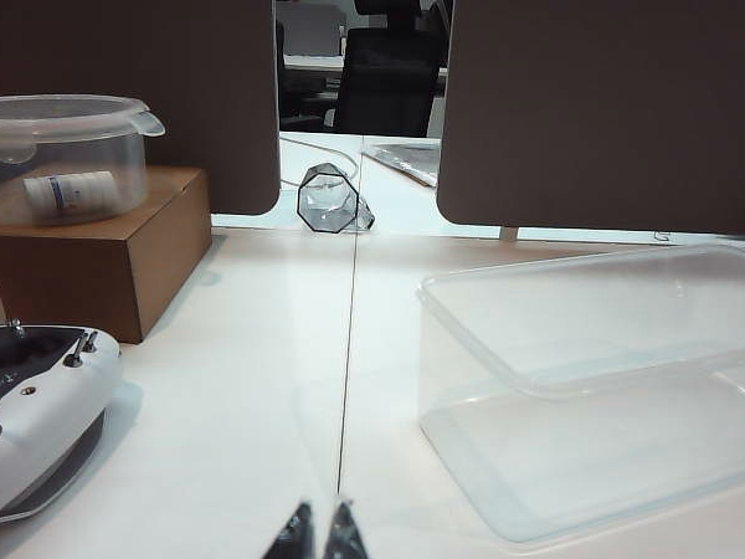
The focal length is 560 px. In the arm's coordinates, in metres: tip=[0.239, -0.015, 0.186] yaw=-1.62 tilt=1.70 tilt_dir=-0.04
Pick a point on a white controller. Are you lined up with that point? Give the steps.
White controller: at (30, 418)
Going straight down, the gripper lands: below the image
Error right in the image ≈ -0.167 m
Error up in the image ≈ 0.172 m
Image right, in the arm's axes = (cos(yaw), sin(yaw)) = (cos(-1.62), sin(-1.62)) = (-0.049, -0.999)
Image up, in the arm's axes = (-sin(yaw), cos(yaw)) = (0.999, -0.049)
Move = error right × image right + error up × image up = -0.167 × (-0.049, -0.999) + 0.172 × (0.999, -0.049) = (0.180, 0.158) m
Target = tip + move = (0.239, -0.015) + (0.180, 0.158) = (0.419, 0.143) m
Length of the move = √(0.180² + 0.158²) = 0.240 m
Lined up (within 0.02 m)? 0.240 ≥ 0.02, so no
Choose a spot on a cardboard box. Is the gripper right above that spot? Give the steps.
Cardboard box: at (92, 261)
Going straight down, the gripper lands: below the image
Error right in the image ≈ -0.225 m
Error up in the image ≈ 0.365 m
Image right, in the arm's axes = (cos(yaw), sin(yaw)) = (cos(-1.62), sin(-1.62)) = (-0.049, -0.999)
Image up, in the arm's axes = (-sin(yaw), cos(yaw)) = (0.999, -0.049)
Move = error right × image right + error up × image up = -0.225 × (-0.049, -0.999) + 0.365 × (0.999, -0.049) = (0.376, 0.207) m
Target = tip + move = (0.239, -0.015) + (0.376, 0.207) = (0.615, 0.192) m
Length of the move = √(0.376² + 0.207²) = 0.429 m
Lined up (within 0.02 m)? 0.429 ≥ 0.02, so no
